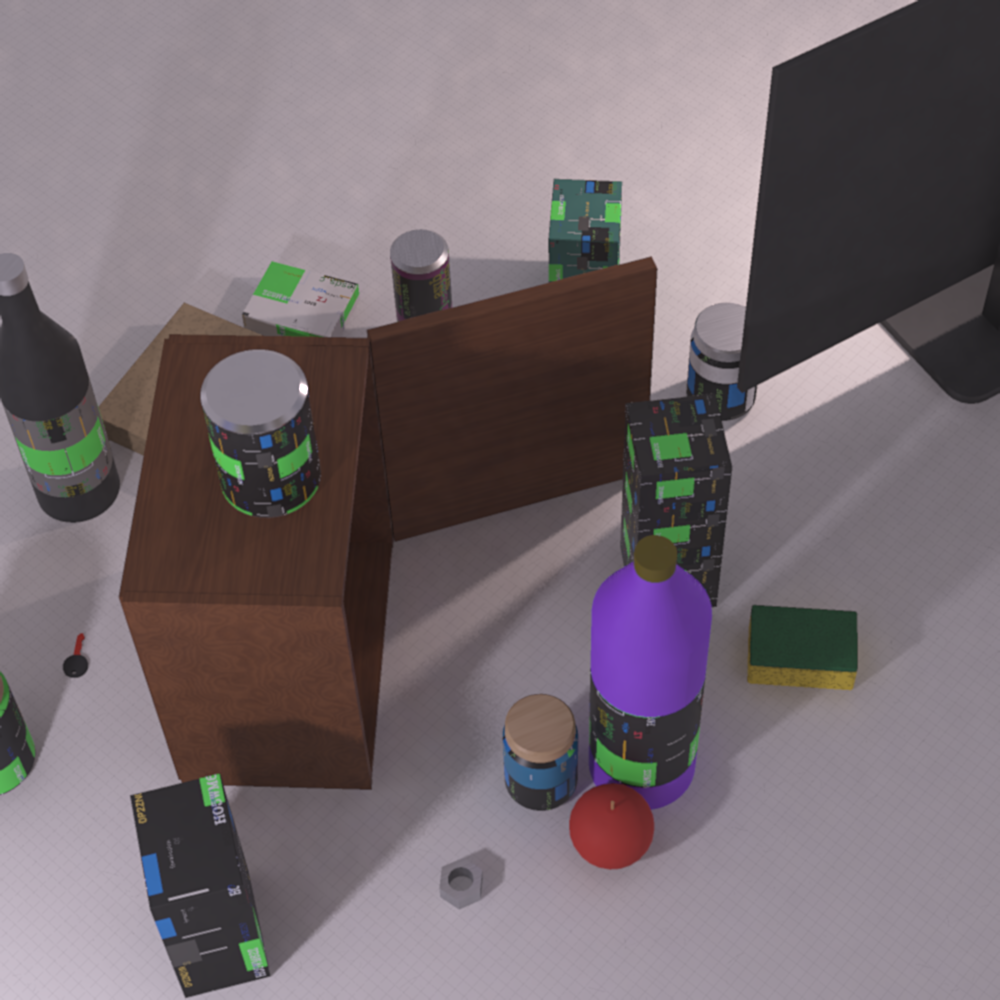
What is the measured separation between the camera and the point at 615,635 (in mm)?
1484

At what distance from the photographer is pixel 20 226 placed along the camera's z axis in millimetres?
2059

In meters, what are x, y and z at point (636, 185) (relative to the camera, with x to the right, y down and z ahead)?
(0.137, -0.315, 2.070)

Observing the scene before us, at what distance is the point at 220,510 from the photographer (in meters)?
1.51

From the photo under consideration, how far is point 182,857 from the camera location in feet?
4.84

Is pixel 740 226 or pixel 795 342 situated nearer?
pixel 795 342

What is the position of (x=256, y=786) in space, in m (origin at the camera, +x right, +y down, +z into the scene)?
(-0.200, 0.235, 1.693)

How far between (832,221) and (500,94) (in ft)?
1.85

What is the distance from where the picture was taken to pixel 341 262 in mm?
2021

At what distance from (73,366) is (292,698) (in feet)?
1.16

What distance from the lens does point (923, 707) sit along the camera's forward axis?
172.1 cm

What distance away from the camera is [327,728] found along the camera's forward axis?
1607mm

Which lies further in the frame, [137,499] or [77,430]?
[77,430]

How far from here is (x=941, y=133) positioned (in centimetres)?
168.6

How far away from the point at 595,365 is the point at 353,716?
1.179 feet

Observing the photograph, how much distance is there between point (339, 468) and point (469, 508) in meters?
0.31

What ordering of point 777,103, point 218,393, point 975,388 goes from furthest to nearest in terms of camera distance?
point 975,388 > point 777,103 > point 218,393

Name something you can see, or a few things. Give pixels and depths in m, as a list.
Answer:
- jar (719, 359): 1.823 m
- can (262, 433): 1.419 m
